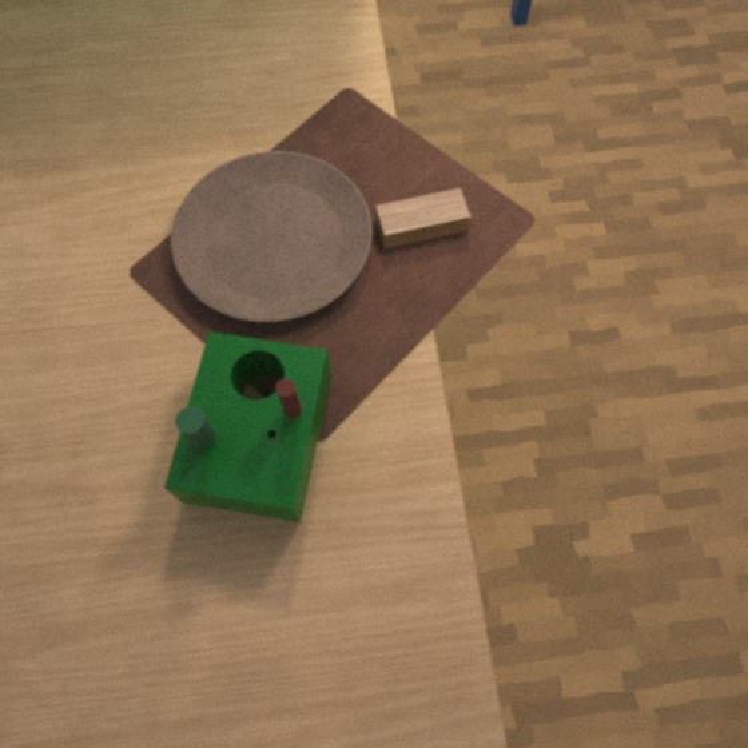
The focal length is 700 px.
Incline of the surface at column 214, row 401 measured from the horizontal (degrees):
0
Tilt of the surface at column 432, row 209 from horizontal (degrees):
0
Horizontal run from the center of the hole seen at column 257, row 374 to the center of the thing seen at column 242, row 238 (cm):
19.2
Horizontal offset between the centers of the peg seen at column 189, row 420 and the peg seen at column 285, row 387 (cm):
8.6
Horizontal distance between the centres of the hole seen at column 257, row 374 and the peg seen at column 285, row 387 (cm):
5.1
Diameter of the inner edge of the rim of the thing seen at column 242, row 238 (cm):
21.8
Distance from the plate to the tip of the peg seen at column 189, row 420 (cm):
5.0
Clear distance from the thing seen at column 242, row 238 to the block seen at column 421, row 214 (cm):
0.8
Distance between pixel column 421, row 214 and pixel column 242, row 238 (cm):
20.6
